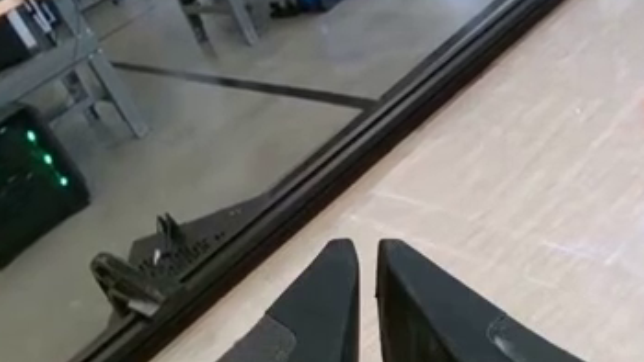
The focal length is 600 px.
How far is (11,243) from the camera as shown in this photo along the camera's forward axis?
225.0cm

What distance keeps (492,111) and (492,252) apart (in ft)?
0.494

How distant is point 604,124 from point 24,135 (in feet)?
7.382

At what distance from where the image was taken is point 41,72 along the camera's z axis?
2212 mm

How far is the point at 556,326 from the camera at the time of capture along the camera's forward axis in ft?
0.876

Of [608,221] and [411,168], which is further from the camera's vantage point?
[411,168]

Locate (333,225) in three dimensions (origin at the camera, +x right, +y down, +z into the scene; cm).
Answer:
(0.8, 2.9, 40.2)

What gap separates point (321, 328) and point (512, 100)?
39.9cm

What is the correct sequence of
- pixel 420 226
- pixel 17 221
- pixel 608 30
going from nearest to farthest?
pixel 420 226 < pixel 608 30 < pixel 17 221

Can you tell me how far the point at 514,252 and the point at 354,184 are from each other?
0.145 meters

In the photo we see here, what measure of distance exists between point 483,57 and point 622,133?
0.542 ft

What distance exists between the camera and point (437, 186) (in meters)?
0.389

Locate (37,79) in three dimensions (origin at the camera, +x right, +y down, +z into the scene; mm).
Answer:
(-1074, -382, 2207)

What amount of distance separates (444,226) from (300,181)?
119 mm

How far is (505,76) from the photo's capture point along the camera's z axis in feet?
1.544

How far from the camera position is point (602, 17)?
483mm

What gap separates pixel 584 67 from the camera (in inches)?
17.07

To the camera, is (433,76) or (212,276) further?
(433,76)

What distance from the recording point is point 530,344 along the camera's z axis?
6.8 cm

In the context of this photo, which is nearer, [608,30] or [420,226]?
[420,226]

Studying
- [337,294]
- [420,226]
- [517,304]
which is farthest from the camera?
[420,226]

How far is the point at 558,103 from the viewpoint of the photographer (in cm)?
40.7

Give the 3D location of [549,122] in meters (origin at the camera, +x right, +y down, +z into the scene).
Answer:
(0.150, -0.039, 0.396)
